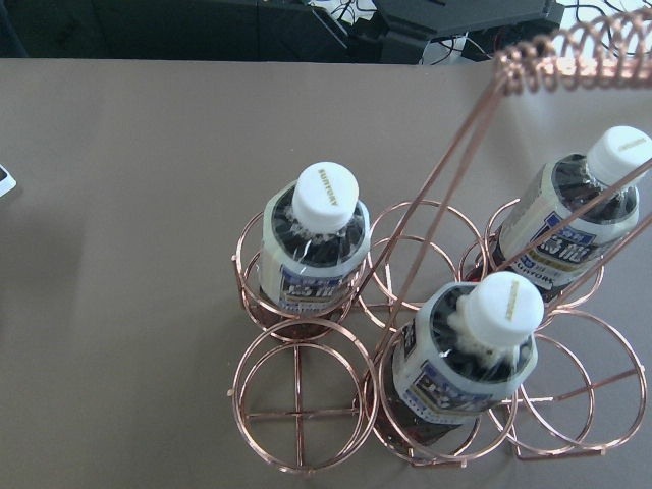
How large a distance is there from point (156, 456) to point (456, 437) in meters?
0.24

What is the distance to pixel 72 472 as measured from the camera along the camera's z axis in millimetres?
348

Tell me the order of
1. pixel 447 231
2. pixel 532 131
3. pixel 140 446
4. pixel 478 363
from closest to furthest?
pixel 478 363, pixel 140 446, pixel 447 231, pixel 532 131

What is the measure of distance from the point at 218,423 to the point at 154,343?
85 millimetres

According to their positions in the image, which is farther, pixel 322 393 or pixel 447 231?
pixel 447 231

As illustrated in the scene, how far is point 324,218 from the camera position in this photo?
262 mm

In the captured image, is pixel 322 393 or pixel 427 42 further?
pixel 427 42

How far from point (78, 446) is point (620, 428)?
1.478 ft

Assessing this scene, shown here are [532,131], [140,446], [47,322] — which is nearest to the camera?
[140,446]

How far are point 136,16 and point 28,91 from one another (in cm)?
15.7

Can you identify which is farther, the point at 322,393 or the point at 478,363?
the point at 322,393

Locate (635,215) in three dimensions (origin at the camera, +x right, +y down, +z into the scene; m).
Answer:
(0.198, -0.020, 0.303)

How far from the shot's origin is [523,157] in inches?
20.95

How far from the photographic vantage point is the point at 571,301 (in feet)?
1.51

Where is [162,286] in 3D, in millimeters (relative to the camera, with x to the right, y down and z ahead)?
(-144, 35, 416)

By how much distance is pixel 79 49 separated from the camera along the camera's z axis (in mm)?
594

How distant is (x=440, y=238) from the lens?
1.558ft

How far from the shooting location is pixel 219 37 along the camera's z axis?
58.1 cm

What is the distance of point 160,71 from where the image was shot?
51.5 cm

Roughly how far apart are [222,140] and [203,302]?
17.5 cm

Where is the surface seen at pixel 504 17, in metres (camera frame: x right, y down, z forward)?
(0.226, -0.291, 0.599)

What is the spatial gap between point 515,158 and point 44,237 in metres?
0.48

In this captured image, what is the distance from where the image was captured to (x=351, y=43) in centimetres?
58.9
